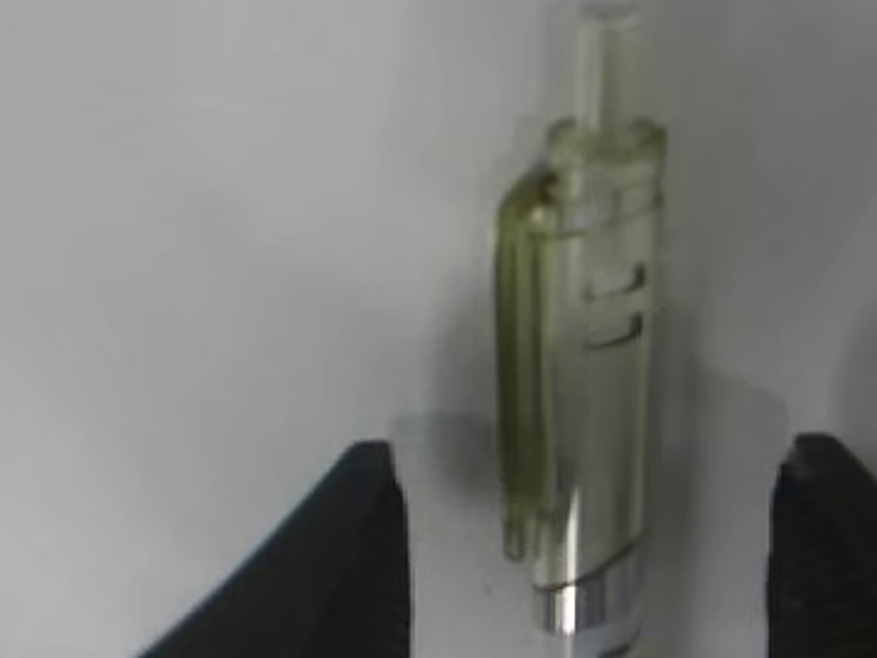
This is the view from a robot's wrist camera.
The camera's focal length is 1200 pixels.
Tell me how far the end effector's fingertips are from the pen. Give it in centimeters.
0.6
